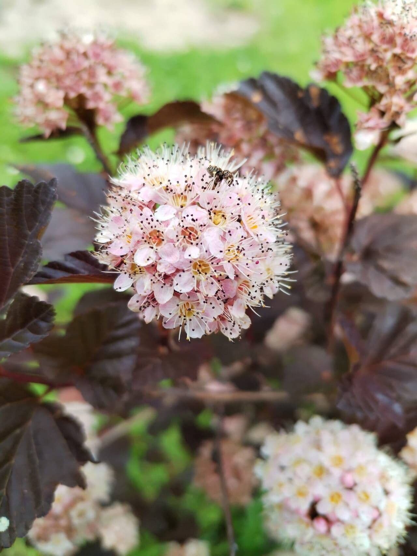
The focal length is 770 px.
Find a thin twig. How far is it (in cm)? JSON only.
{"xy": [342, 254], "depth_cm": 22.3}
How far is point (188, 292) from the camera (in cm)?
17.8
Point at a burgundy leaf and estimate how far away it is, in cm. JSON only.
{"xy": [303, 117], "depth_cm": 23.0}
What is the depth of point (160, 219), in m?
0.176
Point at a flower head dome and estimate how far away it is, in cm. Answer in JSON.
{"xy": [193, 240], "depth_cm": 17.6}
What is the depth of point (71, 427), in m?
0.205
